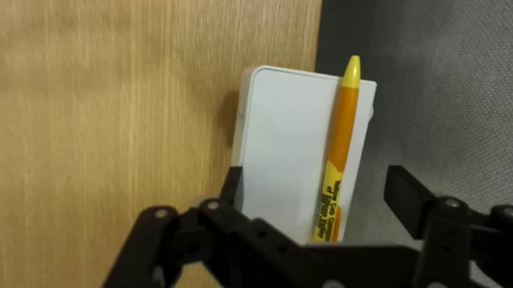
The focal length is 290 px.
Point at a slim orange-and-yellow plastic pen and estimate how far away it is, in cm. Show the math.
Position in the image: (343, 130)
Edge pixels: (327, 147), (348, 150)
Span in the image = √((348 - 327)² + (150 - 147)²) = 21 px
Real span ≈ 1.1 cm
Depth = focal length · real span / span in the image = 290 · 1.1 / 21 = 15.2 cm
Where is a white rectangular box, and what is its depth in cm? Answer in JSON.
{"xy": [286, 124], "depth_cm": 15.0}
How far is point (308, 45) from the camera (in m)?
0.233
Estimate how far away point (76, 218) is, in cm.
23.0
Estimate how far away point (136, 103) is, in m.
0.219
